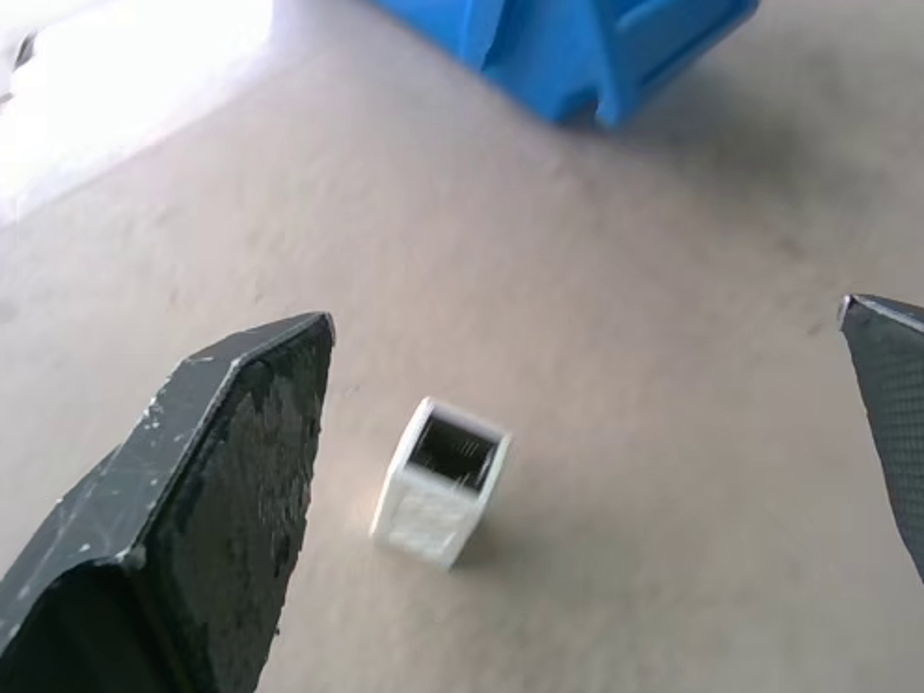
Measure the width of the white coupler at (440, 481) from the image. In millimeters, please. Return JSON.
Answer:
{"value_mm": 18}
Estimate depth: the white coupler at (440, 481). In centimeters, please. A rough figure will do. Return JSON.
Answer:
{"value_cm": 13}
